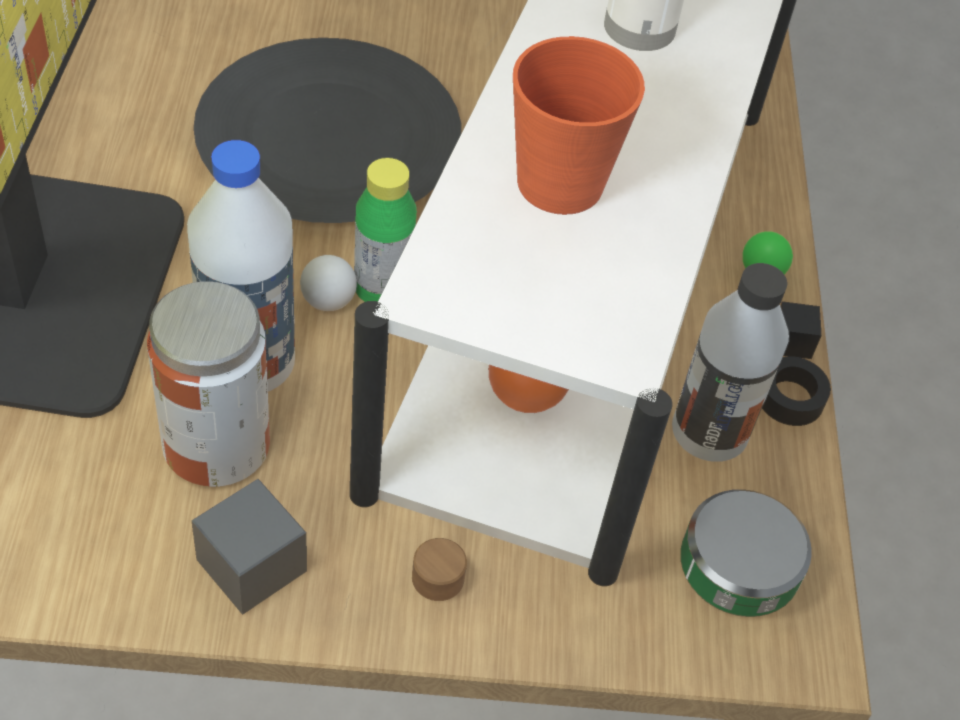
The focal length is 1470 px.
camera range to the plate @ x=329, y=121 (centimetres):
125.6
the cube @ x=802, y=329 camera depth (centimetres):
112.4
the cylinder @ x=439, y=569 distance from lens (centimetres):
97.4
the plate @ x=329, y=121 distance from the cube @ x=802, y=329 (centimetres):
43.6
